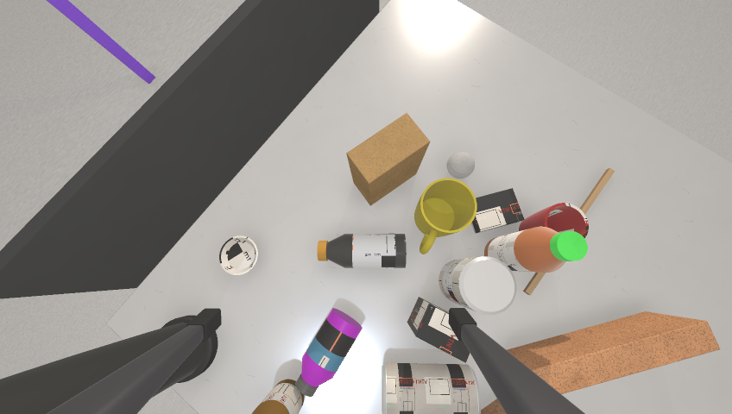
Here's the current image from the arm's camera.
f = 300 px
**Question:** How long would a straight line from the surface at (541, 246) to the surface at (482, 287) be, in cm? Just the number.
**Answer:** 7.9

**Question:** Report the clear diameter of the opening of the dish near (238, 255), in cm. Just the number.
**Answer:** 5.5

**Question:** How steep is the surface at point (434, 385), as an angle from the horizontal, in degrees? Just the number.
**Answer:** 30

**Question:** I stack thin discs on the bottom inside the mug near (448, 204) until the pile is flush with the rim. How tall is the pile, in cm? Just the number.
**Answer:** 8.9

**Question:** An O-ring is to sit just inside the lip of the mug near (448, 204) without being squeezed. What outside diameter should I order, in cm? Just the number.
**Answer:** 6.7

